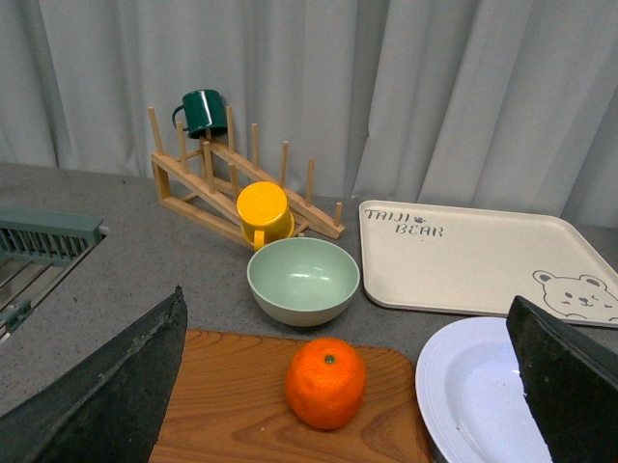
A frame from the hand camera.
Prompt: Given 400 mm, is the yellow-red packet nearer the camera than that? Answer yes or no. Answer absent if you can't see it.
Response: absent

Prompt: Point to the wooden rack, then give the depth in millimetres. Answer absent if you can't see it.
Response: (233,177), 556 mm

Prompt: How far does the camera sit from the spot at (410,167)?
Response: 717 mm, roughly.

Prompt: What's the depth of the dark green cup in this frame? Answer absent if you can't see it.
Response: The depth is 667 mm.

